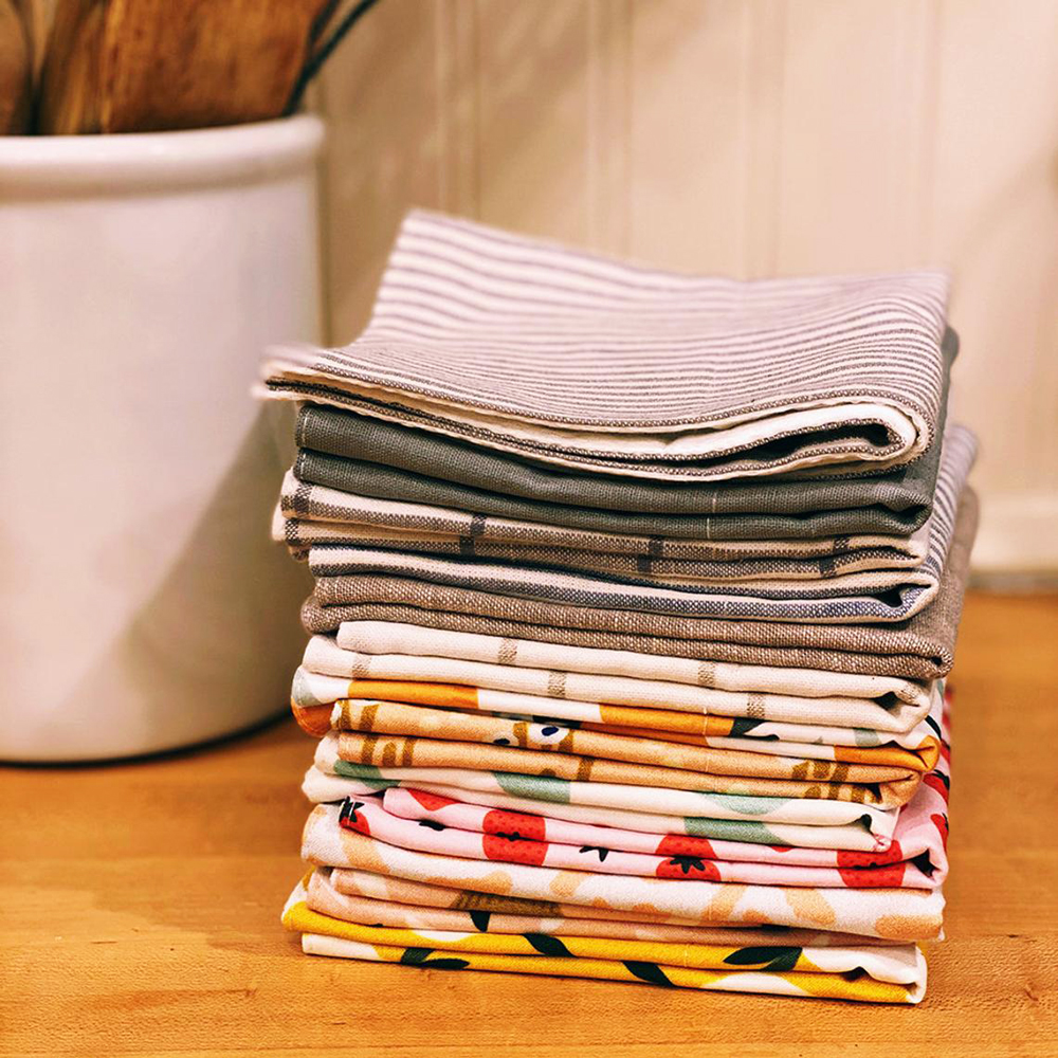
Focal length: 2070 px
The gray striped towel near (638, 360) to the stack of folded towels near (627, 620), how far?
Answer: About 6.8 cm, straight-line.
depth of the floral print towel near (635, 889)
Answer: Its depth is about 43.8 cm.
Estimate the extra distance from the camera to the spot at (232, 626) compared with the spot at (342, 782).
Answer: Estimated 10.0 cm.
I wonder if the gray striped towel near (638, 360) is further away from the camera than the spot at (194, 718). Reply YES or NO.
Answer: NO.
